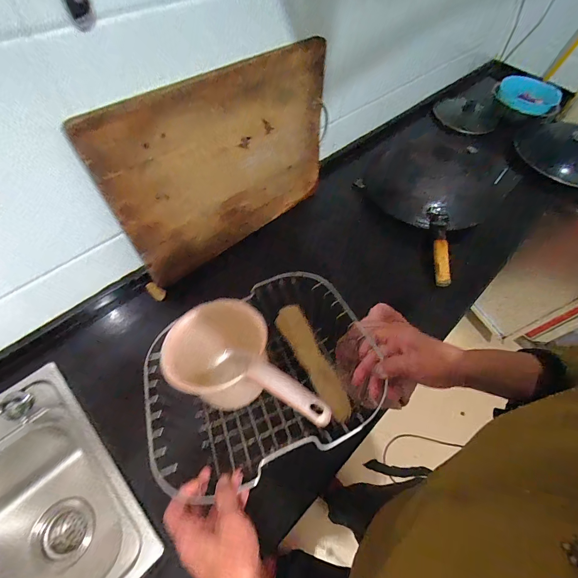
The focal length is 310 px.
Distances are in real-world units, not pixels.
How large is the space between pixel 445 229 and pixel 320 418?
620 mm

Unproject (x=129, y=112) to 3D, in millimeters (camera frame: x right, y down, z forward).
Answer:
(-217, -239, 416)

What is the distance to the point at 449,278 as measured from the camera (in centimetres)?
71.5

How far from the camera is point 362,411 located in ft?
1.532

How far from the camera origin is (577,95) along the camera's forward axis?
3.405 feet

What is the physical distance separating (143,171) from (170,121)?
0.088m

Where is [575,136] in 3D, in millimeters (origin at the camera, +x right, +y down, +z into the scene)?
(880, -471, 941)

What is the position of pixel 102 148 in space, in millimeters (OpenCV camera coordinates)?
(-267, -200, 437)

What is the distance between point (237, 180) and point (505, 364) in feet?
1.825

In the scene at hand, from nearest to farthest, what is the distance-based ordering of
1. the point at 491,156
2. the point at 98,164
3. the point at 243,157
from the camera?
the point at 98,164, the point at 243,157, the point at 491,156

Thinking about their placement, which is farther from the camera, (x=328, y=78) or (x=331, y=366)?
(x=328, y=78)

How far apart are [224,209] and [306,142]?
0.284m

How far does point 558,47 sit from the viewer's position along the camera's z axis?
110.6 centimetres

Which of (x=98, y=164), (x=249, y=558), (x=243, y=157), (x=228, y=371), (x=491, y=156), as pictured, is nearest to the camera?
(x=249, y=558)

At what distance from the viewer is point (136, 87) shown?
2.039 feet

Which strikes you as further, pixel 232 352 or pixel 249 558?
pixel 232 352

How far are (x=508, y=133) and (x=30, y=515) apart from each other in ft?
5.280

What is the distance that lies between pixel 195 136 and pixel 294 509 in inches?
44.55

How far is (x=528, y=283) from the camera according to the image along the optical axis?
1207 mm

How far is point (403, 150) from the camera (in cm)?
85.4

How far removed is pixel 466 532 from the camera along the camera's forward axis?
21.7 centimetres

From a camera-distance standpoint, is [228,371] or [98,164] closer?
[98,164]

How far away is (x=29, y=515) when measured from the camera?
63.5cm
